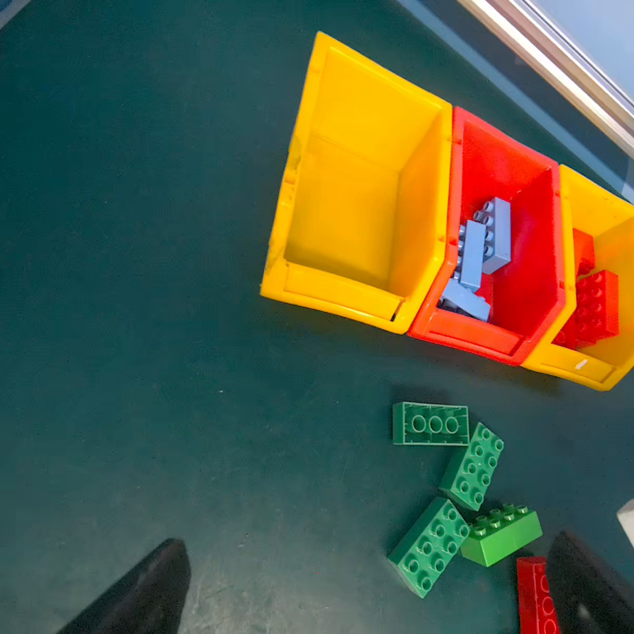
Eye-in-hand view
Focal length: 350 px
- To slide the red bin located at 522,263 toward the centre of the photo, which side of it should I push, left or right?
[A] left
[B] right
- B
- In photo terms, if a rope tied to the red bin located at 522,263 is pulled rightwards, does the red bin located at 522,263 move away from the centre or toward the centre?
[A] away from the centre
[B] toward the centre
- A
